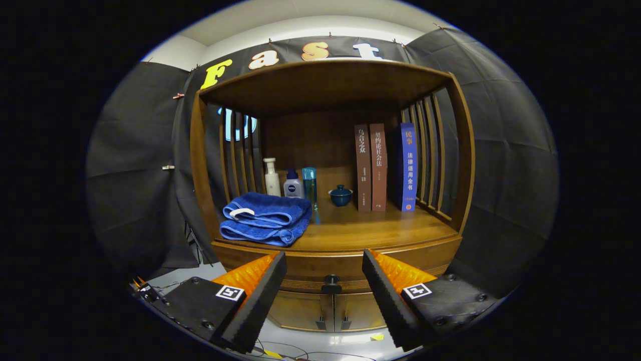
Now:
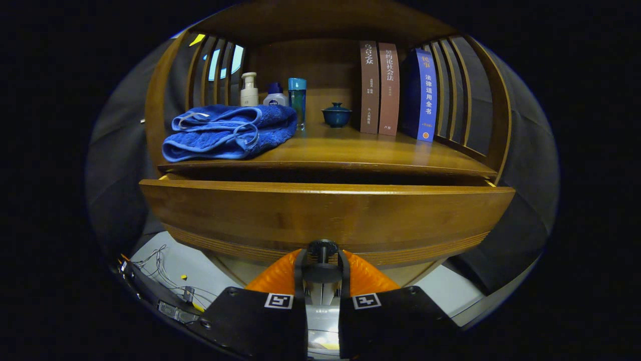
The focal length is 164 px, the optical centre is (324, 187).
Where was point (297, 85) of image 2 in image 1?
[309, 175]
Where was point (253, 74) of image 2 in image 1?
[273, 160]
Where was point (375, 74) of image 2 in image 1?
[367, 161]
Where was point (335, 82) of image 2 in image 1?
[337, 159]
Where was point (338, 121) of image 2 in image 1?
[342, 202]
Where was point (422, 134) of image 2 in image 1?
[405, 206]
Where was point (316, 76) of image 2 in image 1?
[322, 151]
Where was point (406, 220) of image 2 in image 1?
hidden
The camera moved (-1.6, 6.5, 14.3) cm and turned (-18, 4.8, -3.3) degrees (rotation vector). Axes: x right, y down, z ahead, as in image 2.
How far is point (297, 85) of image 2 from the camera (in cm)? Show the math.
Same point in image 1: (309, 175)
Lens distortion: too large to triangulate
Depth ≈ 28.1 cm
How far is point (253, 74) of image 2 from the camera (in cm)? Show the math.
Same point in image 1: (273, 160)
Lens distortion: too large to triangulate
Depth ≈ 26.9 cm
